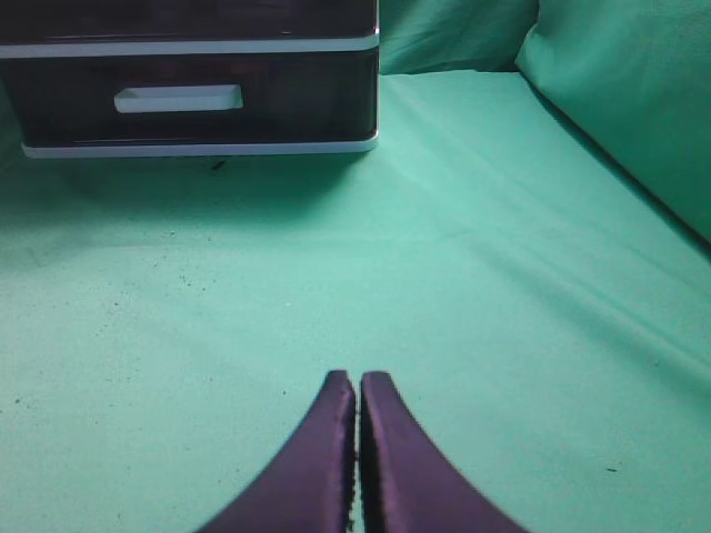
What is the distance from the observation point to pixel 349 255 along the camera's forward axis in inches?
13.85

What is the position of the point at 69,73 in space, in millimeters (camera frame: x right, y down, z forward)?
(-221, -132, 421)

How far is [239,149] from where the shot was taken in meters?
0.453

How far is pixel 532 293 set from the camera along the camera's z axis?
322 millimetres

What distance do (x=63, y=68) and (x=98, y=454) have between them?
0.309 m

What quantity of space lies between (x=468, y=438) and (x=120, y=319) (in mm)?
198

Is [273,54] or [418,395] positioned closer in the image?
[418,395]

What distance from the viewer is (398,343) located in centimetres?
29.1

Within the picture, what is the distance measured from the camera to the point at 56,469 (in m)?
0.237

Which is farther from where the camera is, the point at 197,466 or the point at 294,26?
the point at 294,26

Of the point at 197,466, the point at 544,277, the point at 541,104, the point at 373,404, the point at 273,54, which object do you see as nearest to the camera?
the point at 373,404

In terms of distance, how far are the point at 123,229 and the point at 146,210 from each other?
0.082 feet

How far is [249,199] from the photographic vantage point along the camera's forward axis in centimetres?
40.7

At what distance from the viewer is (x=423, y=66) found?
0.609m

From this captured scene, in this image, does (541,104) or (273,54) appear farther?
(541,104)

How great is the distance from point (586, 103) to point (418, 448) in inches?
18.06

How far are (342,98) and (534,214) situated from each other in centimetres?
17.5

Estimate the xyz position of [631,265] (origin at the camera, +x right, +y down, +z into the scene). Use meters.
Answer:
(0.171, 0.012, 0.343)

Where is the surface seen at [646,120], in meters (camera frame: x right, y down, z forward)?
(0.210, -0.092, 0.401)

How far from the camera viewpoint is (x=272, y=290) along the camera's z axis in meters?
0.326

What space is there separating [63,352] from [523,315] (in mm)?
249

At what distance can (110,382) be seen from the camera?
10.75 inches

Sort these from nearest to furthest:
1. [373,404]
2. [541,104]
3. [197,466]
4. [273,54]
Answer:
[373,404], [197,466], [273,54], [541,104]
